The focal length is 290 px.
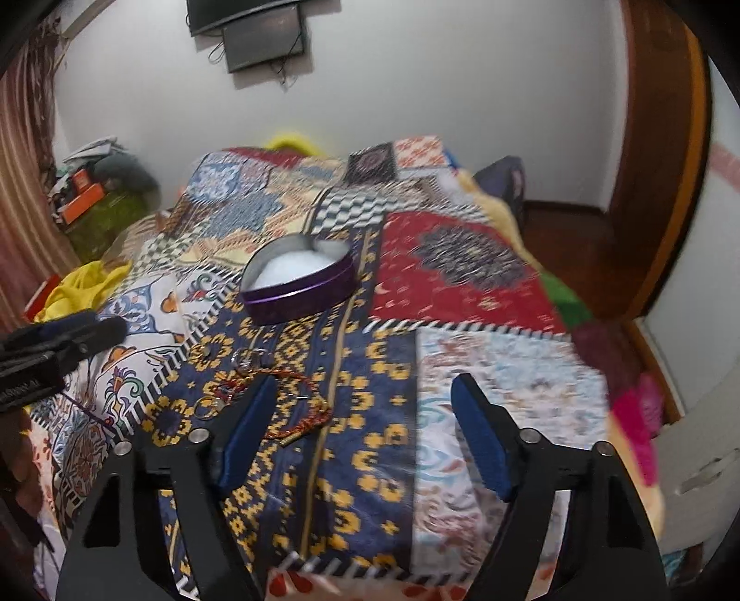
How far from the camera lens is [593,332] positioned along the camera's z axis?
0.613ft

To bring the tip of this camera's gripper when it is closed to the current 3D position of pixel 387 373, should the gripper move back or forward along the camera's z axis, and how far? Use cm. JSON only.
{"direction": "forward", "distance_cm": 4.2}

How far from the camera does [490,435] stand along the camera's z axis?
73 mm

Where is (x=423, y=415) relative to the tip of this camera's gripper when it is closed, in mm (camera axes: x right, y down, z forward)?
(33, 24, 17)

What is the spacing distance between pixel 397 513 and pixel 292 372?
11.2cm

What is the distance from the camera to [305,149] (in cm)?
131.7

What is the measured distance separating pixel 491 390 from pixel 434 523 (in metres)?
0.080

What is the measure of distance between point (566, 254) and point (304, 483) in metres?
1.611

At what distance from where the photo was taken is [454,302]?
212 mm

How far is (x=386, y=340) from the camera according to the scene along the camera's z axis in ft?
0.615

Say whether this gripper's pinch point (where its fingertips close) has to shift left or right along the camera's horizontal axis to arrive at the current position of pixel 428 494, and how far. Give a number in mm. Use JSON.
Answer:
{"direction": "right", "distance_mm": 32}

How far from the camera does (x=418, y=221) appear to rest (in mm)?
319

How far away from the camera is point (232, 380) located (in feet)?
0.619

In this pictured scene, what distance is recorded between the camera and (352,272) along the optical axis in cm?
23.8

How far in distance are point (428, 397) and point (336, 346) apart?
0.239 ft

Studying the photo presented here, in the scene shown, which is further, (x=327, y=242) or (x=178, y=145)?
(x=178, y=145)

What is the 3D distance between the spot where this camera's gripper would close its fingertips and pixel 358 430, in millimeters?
39

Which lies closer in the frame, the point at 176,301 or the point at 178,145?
the point at 176,301

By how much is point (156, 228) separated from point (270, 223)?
2.842 ft

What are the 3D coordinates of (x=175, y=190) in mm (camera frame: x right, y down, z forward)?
(-1150, -721, 1404)

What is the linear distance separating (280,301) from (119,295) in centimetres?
21.1

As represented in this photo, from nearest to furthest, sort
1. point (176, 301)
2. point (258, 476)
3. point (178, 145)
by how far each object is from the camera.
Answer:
point (258, 476) < point (176, 301) < point (178, 145)

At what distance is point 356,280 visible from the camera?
0.810 feet

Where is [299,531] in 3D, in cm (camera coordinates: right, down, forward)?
(-3.0, 11.2, 10.7)

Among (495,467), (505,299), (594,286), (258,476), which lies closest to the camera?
(495,467)

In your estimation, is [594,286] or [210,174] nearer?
[210,174]

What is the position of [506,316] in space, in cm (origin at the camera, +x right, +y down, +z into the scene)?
(11.1, 0.8, 19.7)
